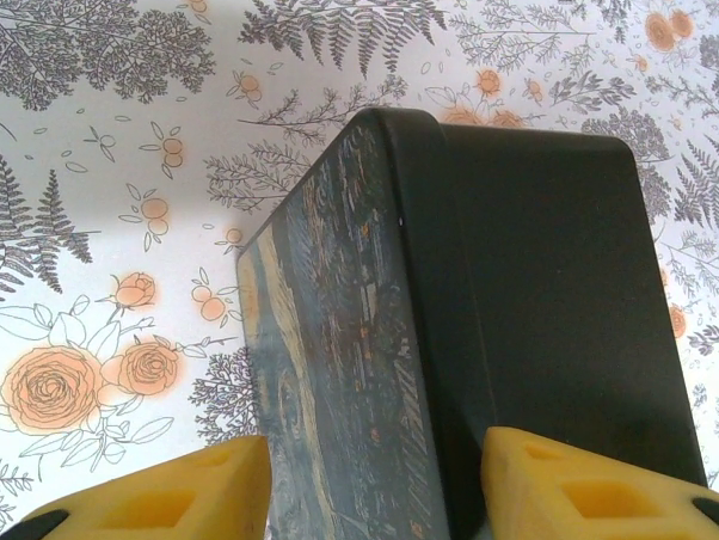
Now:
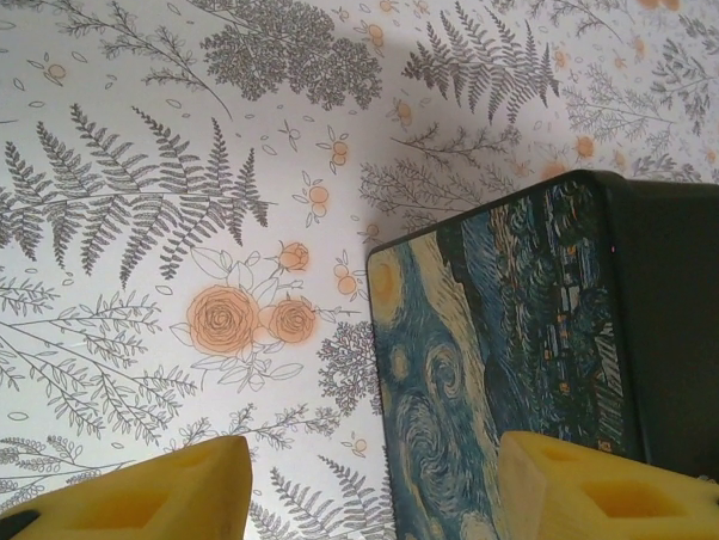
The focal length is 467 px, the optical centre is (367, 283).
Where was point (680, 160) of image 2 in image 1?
[606, 75]
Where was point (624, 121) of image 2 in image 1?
[531, 43]
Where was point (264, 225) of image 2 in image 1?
[87, 260]
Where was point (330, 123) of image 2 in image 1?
[153, 118]
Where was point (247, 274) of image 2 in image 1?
[76, 325]
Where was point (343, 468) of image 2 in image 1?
hidden
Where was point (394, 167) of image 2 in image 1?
[249, 155]
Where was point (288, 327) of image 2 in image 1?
[144, 377]
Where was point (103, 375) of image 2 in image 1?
out of view
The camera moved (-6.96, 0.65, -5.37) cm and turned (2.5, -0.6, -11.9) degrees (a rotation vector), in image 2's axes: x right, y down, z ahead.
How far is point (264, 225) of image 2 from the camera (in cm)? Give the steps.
Same point in image 1: (87, 260)
Lens distortion: small
With the camera's turn undone = (87, 260) rotated by (-2.5, 0.6, 11.9) degrees = (103, 224)
Disparity in x = 103 − 264 = -161 px
Pixels from centre = 103 − 367 = -264 px
Depth = (focal length × move right − pixels from centre × move ahead) ÷ disparity = (467 × (-6.96) − (-264) × (-5.37)) ÷ (-161) = (-3250.32 − 1417.68) ÷ (-161) = -4668 ÷ (-161) = 29.0 cm
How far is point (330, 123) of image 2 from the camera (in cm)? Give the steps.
Same point in image 1: (153, 118)
Lens distortion: small
With the camera's turn undone = (153, 118) rotated by (-2.5, 0.6, 11.9) degrees = (198, 102)
Disparity in x = 198 − 330 = -132 px
Pixels from centre = 198 − 367 = -169 px
Depth = (focal length × move right − pixels from centre × move ahead) ÷ disparity = (467 × (-6.96) − (-169) × (-5.37)) ÷ (-132) = (-3250.32 − 907.53) ÷ (-132) = -4157.85 ÷ (-132) = 31.5 cm
